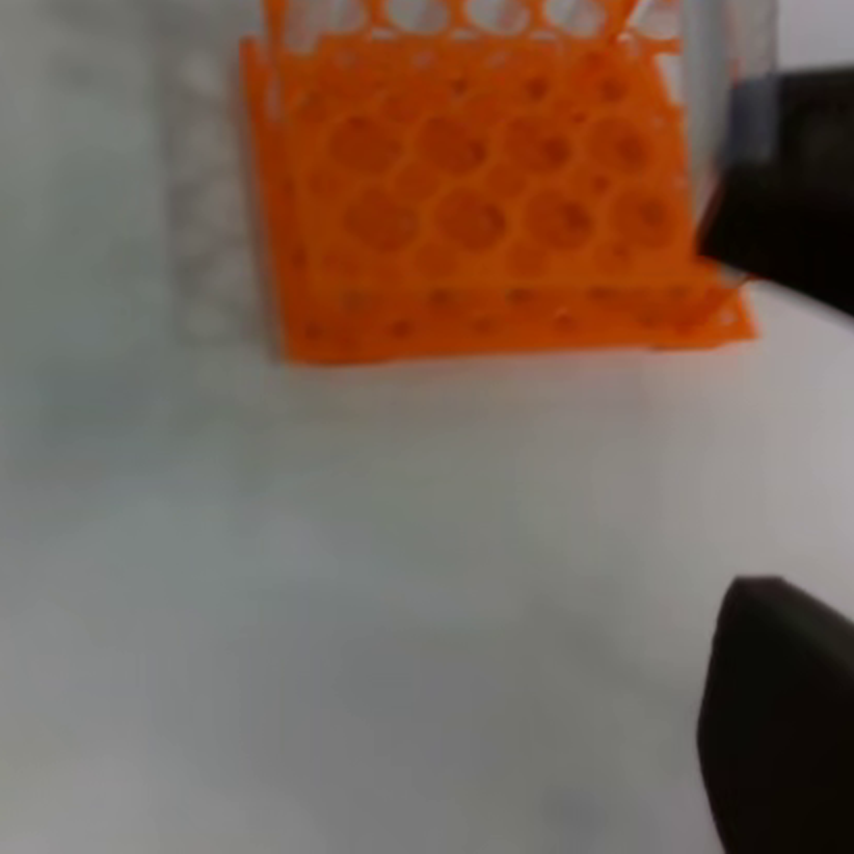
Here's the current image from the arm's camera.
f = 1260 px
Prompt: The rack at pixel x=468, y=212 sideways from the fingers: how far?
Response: 85 mm right

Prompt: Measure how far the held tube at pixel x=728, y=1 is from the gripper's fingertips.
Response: 159 mm

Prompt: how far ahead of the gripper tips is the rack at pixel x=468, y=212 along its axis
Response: 379 mm

